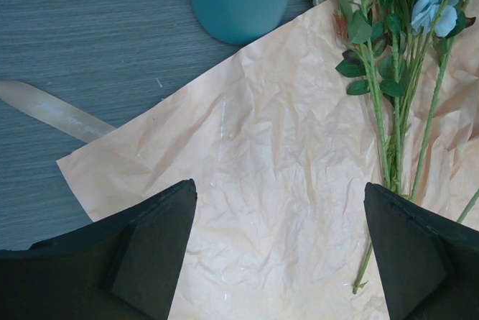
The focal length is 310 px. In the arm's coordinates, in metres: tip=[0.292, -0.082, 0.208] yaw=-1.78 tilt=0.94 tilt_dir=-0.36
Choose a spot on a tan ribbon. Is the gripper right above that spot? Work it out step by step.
Tan ribbon: pixel (48, 108)
Where the gripper would land: (243, 174)
Offset right in the picture ≈ -0.186 m
Offset up in the picture ≈ 0.063 m
Picture right, in the arm's axes = (cos(yaw), sin(yaw)) = (cos(-1.78), sin(-1.78)) = (-0.208, -0.978)
Picture up, in the arm's axes = (-sin(yaw), cos(yaw)) = (0.978, -0.208)
Move = offset right × picture right + offset up × picture up = -0.186 × (-0.208, -0.978) + 0.063 × (0.978, -0.208) = (0.100, 0.169) m
Target = tip + move = (0.292, -0.082) + (0.100, 0.169) = (0.392, 0.087) m
Distance to move = √(0.100² + 0.169²) = 0.196 m
Lined up (within 0.02 m)? 0.196 ≥ 0.02, so no
